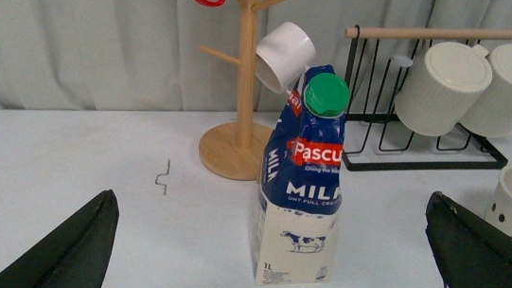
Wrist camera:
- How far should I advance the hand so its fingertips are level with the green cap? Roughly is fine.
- 16 cm
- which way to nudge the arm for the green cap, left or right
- Right
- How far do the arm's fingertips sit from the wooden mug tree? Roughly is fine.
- 43 cm
